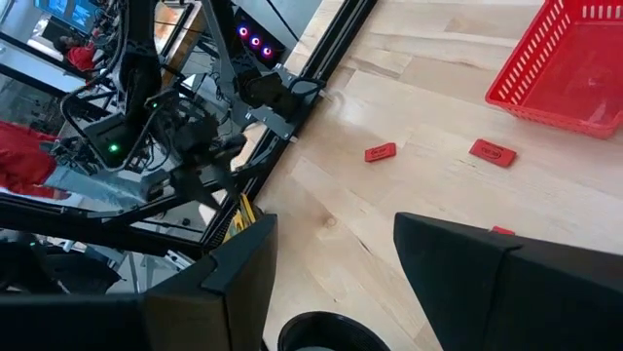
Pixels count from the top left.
Q1. Which vertical direction in the frame gets the tiny red block seen at <485, 150> over to the basket seen at <557, 87>?
A1. Up

Q2. gripper left or right of the tiny red block seen at <485, 150>?
A2. Left

Q3. Spatially speaking, is the basket seen at <557, 87> on the right-hand side of the gripper? Return a boolean.
A3. True

Q4. If the gripper moves 10 cm straight forward, do its fingertips overshoot the position level with the tiny red block seen at <485, 150>? Return a boolean.
A4. False

